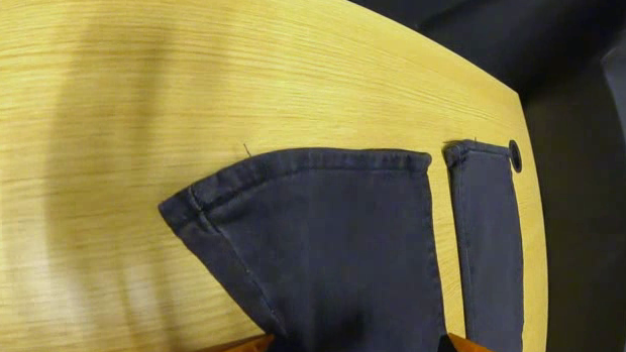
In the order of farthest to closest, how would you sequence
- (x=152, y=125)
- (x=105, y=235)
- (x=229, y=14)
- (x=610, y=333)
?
(x=610, y=333) → (x=229, y=14) → (x=152, y=125) → (x=105, y=235)

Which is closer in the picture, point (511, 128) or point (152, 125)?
point (152, 125)

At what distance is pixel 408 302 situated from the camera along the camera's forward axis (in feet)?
0.66

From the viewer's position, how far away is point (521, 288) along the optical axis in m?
0.34

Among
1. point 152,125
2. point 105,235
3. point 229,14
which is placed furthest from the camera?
point 229,14

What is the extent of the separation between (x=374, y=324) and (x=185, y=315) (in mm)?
116

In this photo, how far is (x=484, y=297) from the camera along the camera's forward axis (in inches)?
10.72

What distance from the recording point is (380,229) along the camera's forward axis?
0.660 ft

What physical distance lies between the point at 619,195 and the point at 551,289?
25.2cm

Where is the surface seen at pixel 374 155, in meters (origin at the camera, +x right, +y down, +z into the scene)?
(0.040, -0.016, 0.210)

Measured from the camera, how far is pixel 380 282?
190 mm

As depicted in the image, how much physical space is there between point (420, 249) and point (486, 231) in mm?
124

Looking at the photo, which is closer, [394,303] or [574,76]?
[394,303]

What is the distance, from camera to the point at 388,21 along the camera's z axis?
0.28 metres

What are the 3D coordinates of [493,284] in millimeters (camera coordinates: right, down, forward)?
(191, 131, 288)

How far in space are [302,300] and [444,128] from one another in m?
0.23

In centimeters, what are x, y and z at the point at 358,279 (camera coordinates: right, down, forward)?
(2.6, 7.0, 18.1)

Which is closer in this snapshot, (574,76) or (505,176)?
(505,176)

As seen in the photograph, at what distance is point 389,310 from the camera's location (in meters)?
0.19

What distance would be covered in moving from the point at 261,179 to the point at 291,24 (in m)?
0.13

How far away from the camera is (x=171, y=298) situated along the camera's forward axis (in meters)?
0.12

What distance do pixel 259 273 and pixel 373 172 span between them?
0.343ft

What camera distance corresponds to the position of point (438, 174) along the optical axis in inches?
10.45
